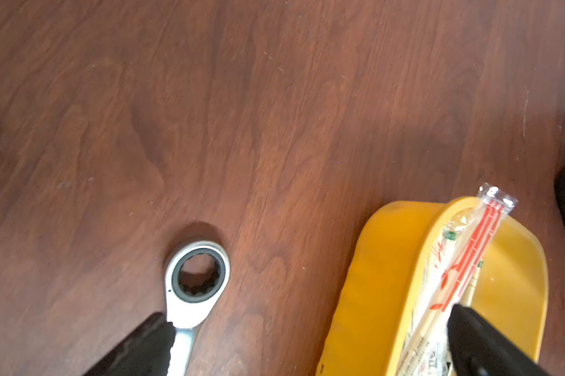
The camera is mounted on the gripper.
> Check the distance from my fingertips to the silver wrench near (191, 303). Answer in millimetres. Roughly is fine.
81 mm
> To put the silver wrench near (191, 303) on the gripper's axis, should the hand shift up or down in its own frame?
down
